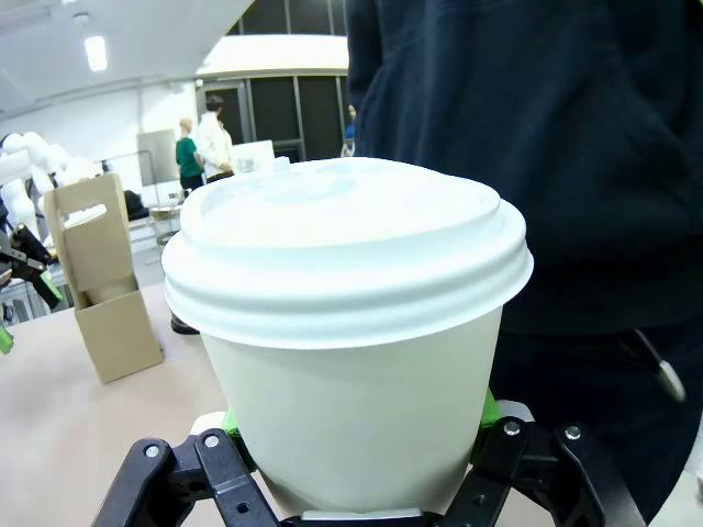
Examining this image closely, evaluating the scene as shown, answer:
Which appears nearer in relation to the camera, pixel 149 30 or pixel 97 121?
pixel 149 30

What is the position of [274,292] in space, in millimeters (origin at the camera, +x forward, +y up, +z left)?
(65, -3, 13)

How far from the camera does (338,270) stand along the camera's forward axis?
0.07m

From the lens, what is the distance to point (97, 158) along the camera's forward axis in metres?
4.89

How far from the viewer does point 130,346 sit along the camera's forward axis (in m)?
0.40

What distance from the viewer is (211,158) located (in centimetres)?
377.8

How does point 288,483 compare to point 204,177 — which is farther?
point 204,177

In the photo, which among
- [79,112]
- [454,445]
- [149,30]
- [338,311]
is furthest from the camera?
[79,112]

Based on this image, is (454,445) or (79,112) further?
(79,112)

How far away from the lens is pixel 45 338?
0.51 meters

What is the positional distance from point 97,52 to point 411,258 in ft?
16.09

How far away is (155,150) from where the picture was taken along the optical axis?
5.34m

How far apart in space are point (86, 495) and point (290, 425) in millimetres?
274

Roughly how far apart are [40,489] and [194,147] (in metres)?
4.30

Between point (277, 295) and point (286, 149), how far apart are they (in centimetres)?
661.4

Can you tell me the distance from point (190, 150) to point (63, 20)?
2.10 metres

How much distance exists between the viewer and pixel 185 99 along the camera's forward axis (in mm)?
5381

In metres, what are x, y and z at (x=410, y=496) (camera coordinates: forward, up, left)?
(0.093, -0.059, -0.016)

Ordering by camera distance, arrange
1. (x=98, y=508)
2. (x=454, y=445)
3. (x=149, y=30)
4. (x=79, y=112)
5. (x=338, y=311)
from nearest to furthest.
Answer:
(x=338, y=311) < (x=454, y=445) < (x=98, y=508) < (x=149, y=30) < (x=79, y=112)

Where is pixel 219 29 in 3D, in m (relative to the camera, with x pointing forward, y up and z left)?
(3.719, 2.711, 1.471)

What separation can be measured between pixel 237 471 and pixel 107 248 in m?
0.46

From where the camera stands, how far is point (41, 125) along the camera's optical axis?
4.28 metres

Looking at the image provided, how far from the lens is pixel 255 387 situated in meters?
0.08
